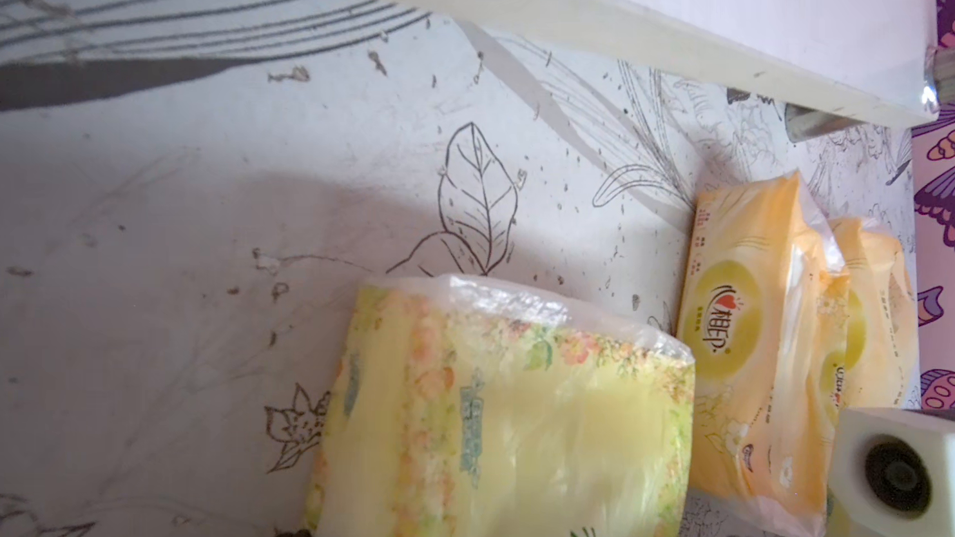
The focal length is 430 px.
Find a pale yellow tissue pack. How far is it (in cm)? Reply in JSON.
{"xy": [503, 437], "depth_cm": 8.8}
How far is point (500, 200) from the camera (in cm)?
13.6
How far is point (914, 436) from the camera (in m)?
0.11
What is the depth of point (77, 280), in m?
0.08
